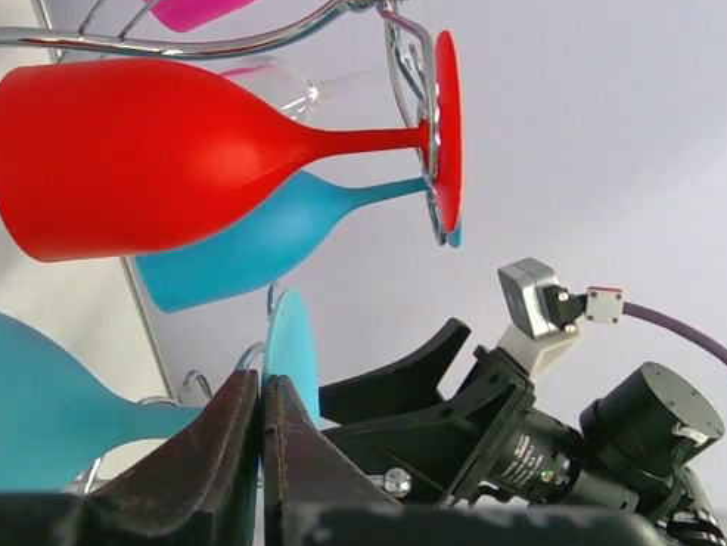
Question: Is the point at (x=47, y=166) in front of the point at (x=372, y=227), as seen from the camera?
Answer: yep

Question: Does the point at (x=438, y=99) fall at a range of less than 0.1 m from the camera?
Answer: nope

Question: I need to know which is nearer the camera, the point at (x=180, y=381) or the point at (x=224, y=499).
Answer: the point at (x=224, y=499)

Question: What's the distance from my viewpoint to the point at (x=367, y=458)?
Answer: 0.373 m

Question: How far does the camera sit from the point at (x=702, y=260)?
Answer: 0.758 m

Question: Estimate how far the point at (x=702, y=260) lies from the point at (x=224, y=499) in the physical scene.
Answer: 0.786 m

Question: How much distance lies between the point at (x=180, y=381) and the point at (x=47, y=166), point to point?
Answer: 0.610 m

